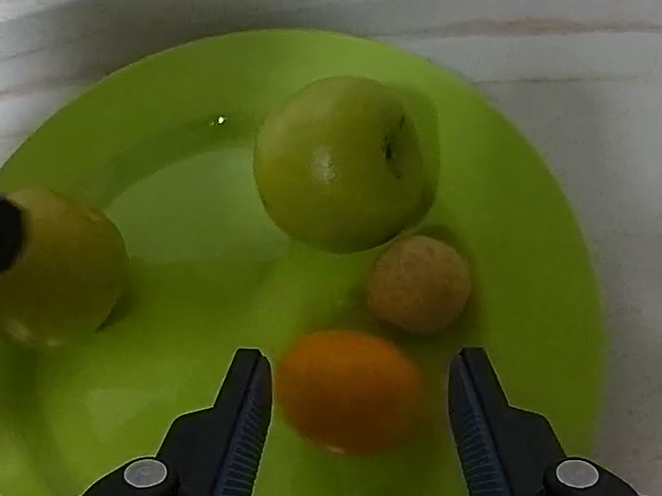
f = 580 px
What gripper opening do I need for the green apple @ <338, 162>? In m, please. About 0.047 meters
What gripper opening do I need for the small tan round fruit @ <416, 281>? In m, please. About 0.028 meters
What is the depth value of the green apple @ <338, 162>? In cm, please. About 15.0 centimeters
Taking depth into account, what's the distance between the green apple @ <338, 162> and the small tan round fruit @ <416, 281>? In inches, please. About 1.5 inches
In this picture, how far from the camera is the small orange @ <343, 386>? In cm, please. About 13.3 centimeters
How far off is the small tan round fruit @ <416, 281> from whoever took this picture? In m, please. About 0.151 meters
